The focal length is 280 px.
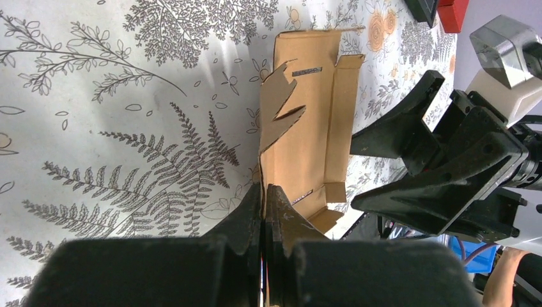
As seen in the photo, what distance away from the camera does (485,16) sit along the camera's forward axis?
0.546 metres

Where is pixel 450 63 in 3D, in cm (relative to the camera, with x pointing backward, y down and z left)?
(-58.0, -19.8, -38.1)

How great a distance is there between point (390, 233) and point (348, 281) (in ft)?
1.587

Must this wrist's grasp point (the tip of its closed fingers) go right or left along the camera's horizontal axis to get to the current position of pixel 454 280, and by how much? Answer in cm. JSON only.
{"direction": "right", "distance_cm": 2.3}

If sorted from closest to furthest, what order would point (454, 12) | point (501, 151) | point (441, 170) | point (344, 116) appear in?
point (501, 151) < point (441, 170) < point (344, 116) < point (454, 12)

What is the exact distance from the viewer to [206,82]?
186 mm

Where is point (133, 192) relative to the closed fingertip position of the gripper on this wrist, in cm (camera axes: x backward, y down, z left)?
(-1.5, 0.3, 8.1)

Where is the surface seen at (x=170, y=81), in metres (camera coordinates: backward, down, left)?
(-0.168, -0.046, 0.063)

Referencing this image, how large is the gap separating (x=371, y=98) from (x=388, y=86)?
0.053 meters

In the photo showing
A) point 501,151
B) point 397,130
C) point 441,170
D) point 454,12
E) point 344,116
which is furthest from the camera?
point 454,12

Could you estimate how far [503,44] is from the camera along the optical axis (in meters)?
0.184

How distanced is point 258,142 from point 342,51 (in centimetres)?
14.8

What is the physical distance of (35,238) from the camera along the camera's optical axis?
13.5cm

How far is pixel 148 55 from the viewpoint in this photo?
15.7 cm

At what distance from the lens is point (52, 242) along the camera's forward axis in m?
0.140

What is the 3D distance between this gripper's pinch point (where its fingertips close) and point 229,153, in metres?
0.071

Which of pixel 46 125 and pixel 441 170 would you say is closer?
pixel 46 125

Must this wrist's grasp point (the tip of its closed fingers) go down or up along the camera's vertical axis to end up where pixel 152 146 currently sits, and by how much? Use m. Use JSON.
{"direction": "up", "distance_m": 0.025}

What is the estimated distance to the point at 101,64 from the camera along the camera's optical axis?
0.141 meters

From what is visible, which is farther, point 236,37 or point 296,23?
point 296,23

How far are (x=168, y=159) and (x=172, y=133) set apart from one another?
0.017m

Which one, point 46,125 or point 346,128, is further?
point 346,128

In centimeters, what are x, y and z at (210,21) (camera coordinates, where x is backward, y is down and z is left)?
(-18.0, -8.9, 4.1)

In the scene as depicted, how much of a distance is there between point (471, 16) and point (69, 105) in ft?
2.344

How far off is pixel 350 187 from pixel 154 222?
25.3cm

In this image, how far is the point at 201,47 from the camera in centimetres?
17.9

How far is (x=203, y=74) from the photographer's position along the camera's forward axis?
0.183m
